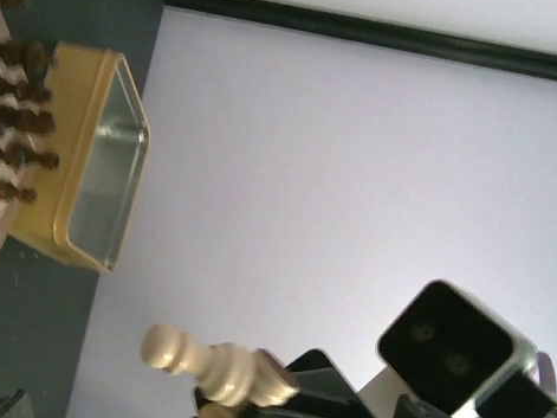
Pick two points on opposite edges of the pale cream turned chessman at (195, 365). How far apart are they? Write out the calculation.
Actual size ~ 4.2 cm
Edge pixels: (141, 351), (296, 391)
Size in the image = sqrt((296 - 141)**2 + (391 - 351)**2) = 160 px
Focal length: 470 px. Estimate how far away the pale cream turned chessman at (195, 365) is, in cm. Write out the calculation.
Distance from the camera = focal length * actual size / size in the image = 470 * 4.2 / 160 = 12.3 cm
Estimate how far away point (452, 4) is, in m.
0.658
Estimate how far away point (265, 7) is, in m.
0.745
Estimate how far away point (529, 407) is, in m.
0.159
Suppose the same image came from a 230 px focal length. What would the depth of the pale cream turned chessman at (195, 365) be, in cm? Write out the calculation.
Distance from the camera = focal length * actual size / size in the image = 230 * 4.2 / 160 = 6.0 cm
